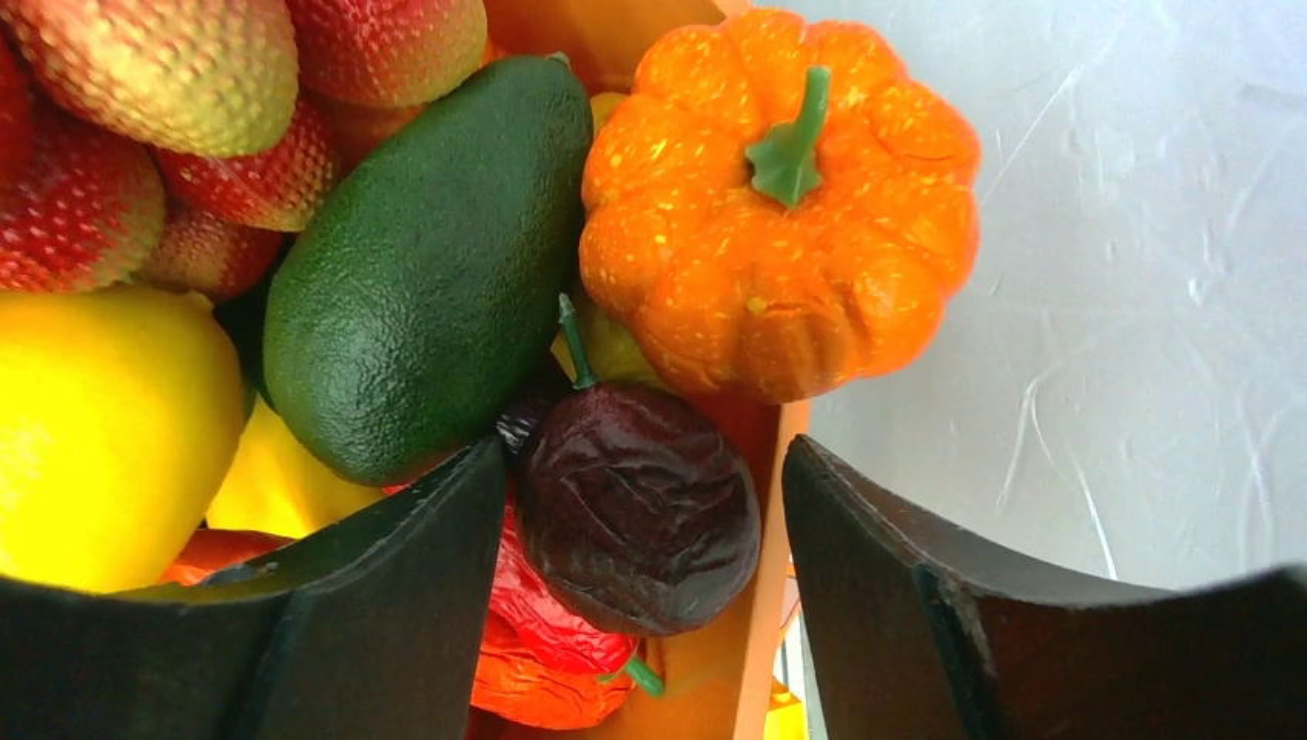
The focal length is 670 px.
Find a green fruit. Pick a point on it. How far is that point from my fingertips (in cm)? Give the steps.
Where the fingertips would meet: at (643, 447), depth ≈ 15.0 cm
Green fruit: at (429, 269), depth ≈ 12.4 cm
Ahead = object depth - fingertip depth = 12.4 - 15.0 = -2.6 cm
Right of the fingertips ≈ -4.0 cm
Down from the fingertips ≈ -3.6 cm
Distance = √(ahead² + right² + down²) = √((-2.6)² + (-4.0)² + (-3.6)²) = 6.0 cm
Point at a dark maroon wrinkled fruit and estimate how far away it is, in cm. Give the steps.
Location: (637, 501)
Opposite edges: (533, 436), (742, 589)
Size in pixels = √((742 - 533)² + (589 - 436)²) = 259 px
Real size ≈ 5.6 cm
Distance = focal length · real size / size in pixels = 670 · 5.6 / 259 = 14.5 cm
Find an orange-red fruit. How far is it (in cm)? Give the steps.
Location: (265, 188)
Opposite edges: (186, 204), (336, 151)
Size in pixels = √((336 - 186)² + (204 - 151)²) = 159 px
Real size ≈ 3.1 cm
Distance = focal length · real size / size in pixels = 670 · 3.1 / 159 = 13.1 cm
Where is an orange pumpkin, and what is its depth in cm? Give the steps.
Location: (782, 232)
Opposite edges: (584, 200), (975, 211)
Size in pixels = √((975 - 584)² + (211 - 200)²) = 391 px
Real size ≈ 7.0 cm
Distance = focal length · real size / size in pixels = 670 · 7.0 / 391 = 12.0 cm
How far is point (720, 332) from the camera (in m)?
0.118
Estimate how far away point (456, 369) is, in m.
0.129
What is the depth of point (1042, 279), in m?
0.215
